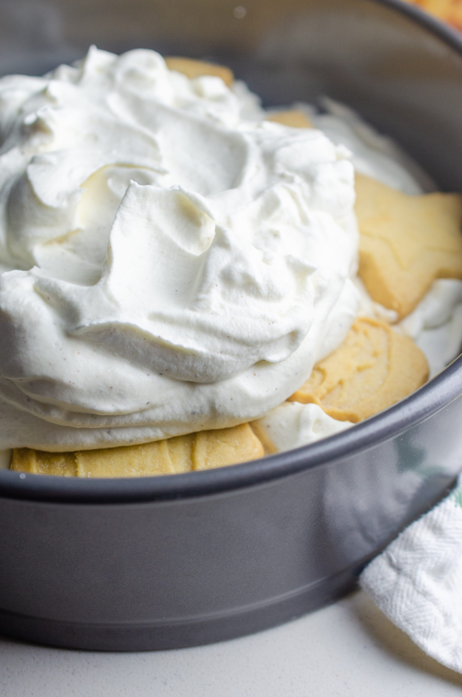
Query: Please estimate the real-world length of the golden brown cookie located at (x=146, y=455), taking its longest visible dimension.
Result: 6.5 cm
